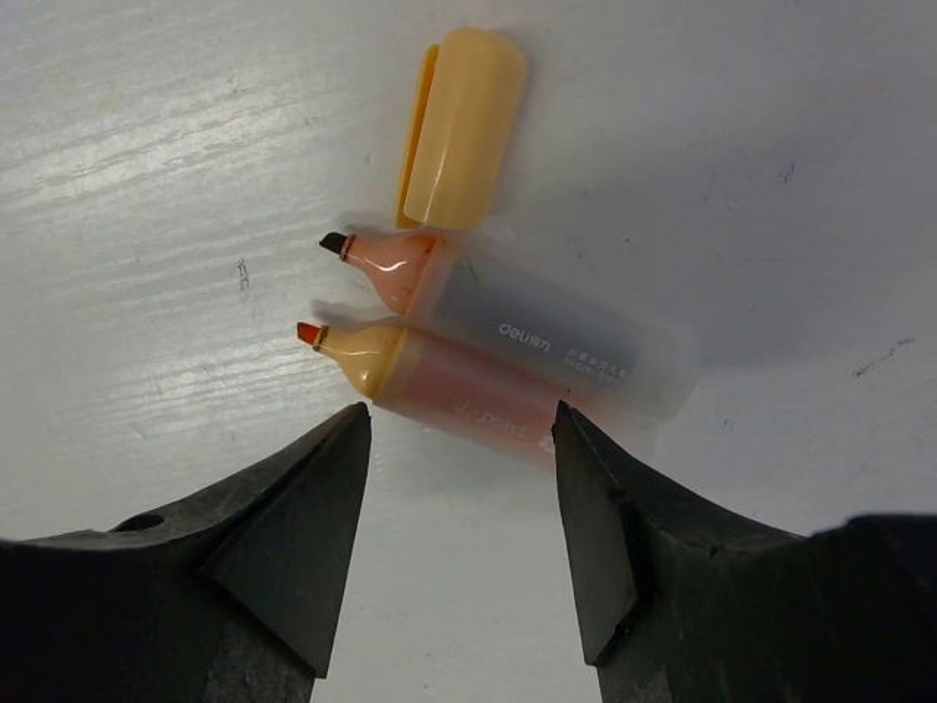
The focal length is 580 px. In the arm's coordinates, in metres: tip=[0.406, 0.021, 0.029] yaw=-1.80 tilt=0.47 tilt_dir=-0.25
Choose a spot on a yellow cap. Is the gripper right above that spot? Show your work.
Yellow cap: pixel (473, 73)
Going straight down, the gripper lands at: (459, 420)
Gap right in the picture ≈ 0.005 m
Gap up in the picture ≈ 0.081 m
Picture right, in the arm's axes = (cos(yaw), sin(yaw)) = (cos(-1.80), sin(-1.80)) = (-0.227, -0.974)
Picture up, in the arm's axes = (-sin(yaw), cos(yaw)) = (0.974, -0.227)
Move = gap right × picture right + gap up × picture up = 0.005 × (-0.227, -0.974) + 0.081 × (0.974, -0.227) = (0.078, -0.023) m
Goal = tip + move = (0.406, 0.021) + (0.078, -0.023) = (0.484, -0.002) m
Length of the move = √(0.078² + (-0.023)²) = 0.081 m
Lined up (within 0.02 m)? 0.081 ≥ 0.02, so no
